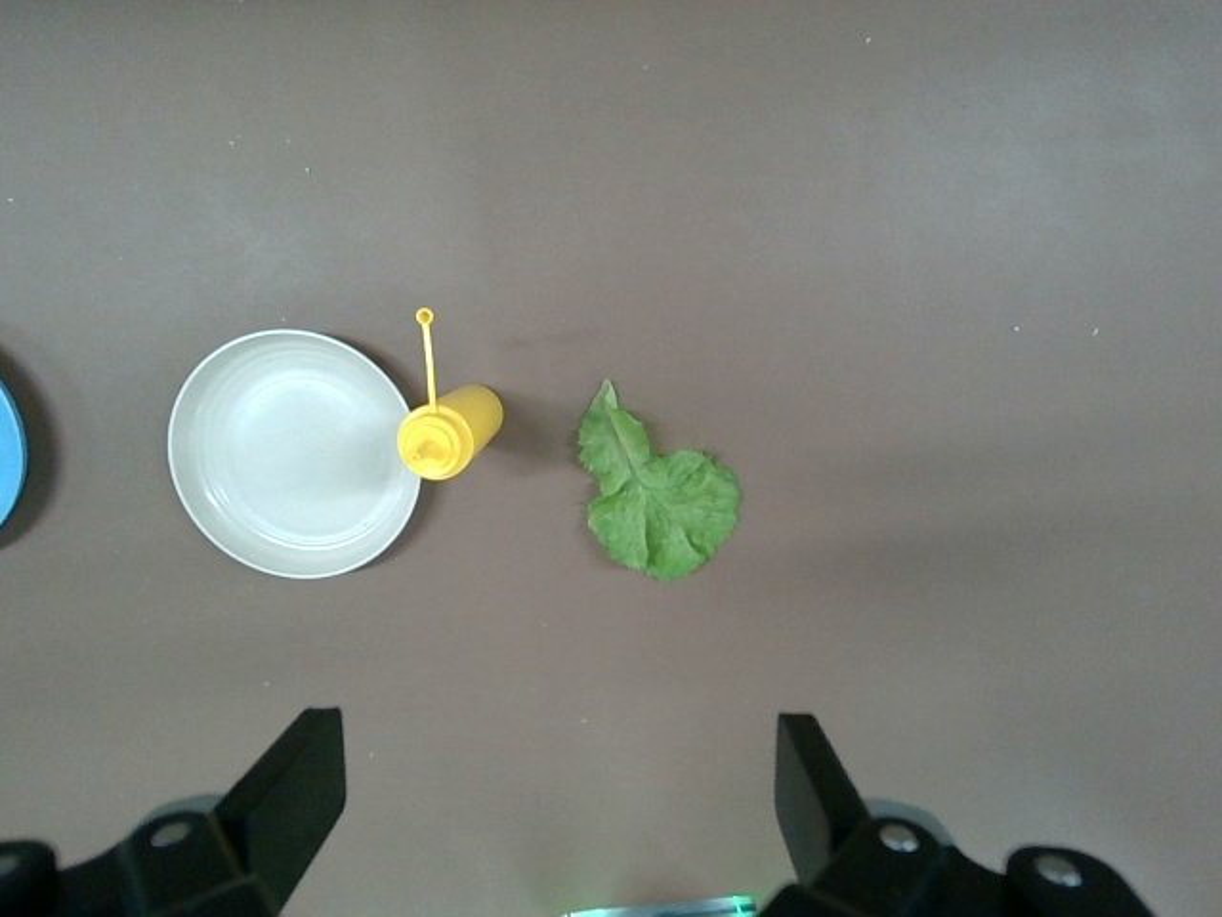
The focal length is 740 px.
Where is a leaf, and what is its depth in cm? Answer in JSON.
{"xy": [663, 511], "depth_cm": 60.3}
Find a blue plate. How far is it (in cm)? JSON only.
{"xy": [10, 419], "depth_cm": 57.2}
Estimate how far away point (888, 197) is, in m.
0.561
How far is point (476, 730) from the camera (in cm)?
64.8
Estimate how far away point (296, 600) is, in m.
0.623
